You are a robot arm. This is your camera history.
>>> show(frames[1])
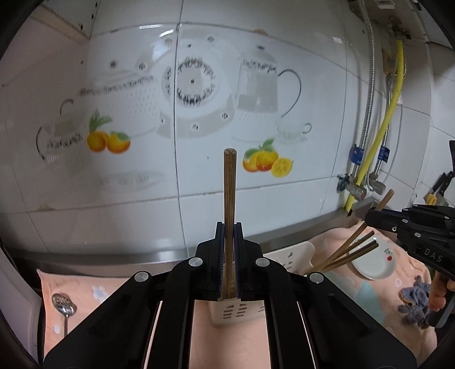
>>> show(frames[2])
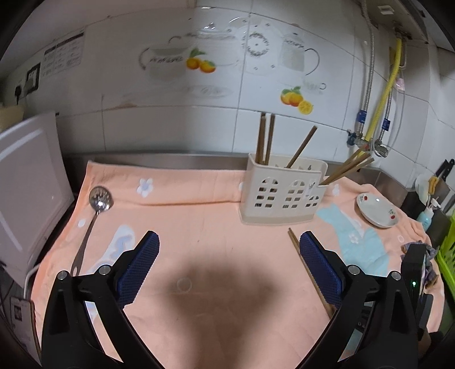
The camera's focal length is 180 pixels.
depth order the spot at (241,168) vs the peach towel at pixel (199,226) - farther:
The spot at (241,168)
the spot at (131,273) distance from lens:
3 inches
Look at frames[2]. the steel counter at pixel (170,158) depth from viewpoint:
15 inches
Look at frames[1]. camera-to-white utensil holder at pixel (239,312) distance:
9 inches
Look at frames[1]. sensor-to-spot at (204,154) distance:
9 inches
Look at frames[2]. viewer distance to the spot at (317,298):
9 inches
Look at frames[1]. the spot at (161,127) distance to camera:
8 inches
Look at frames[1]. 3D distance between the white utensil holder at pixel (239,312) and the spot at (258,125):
12 inches
